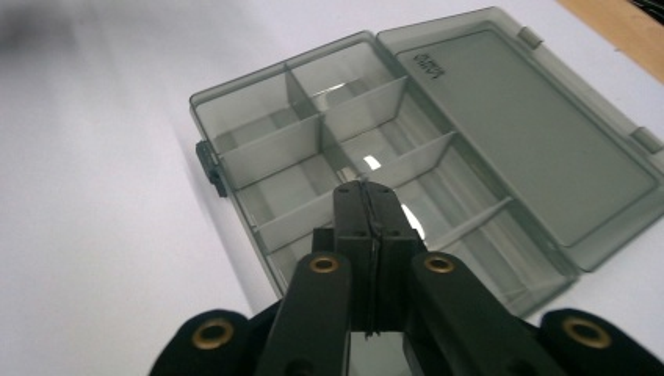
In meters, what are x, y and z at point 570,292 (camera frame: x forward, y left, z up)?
(0.201, -0.142, -0.062)

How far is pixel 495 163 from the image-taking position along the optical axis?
9.39 inches

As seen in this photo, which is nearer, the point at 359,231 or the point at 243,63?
the point at 359,231

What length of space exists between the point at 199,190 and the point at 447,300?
0.196m

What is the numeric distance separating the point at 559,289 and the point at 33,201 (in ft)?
1.002

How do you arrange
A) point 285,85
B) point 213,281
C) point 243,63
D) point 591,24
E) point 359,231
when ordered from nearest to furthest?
point 359,231 < point 213,281 < point 285,85 < point 243,63 < point 591,24

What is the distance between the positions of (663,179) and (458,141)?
161 mm

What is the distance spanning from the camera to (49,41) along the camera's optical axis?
27.9 centimetres

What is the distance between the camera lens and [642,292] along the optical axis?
202 mm

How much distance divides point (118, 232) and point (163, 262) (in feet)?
0.120

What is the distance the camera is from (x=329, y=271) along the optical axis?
0.068m

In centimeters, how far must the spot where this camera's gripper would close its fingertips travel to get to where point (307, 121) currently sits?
10.1

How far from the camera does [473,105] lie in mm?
261

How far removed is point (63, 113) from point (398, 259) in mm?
280

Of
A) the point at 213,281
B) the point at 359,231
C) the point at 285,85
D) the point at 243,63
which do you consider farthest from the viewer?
the point at 243,63

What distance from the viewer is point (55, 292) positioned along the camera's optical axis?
19.2 centimetres

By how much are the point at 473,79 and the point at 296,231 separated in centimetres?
19.2

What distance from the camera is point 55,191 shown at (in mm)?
220

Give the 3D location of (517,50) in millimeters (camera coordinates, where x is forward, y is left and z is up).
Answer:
(286, -158, 116)

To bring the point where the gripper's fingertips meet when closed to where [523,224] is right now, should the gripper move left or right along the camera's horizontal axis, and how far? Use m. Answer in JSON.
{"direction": "right", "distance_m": 0.093}

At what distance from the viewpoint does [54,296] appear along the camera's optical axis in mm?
191

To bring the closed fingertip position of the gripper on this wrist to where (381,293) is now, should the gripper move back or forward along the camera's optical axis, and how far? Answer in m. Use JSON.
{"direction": "back", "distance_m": 0.035}

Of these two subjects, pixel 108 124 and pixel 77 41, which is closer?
pixel 108 124

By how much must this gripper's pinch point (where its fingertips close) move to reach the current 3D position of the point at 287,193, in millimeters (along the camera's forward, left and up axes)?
(111, 38, 3)

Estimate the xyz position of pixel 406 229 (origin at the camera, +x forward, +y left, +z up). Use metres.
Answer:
(0.080, -0.018, -0.010)

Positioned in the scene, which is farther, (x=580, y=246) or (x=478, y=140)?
(x=478, y=140)

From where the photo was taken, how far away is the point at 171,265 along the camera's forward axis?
0.201 meters
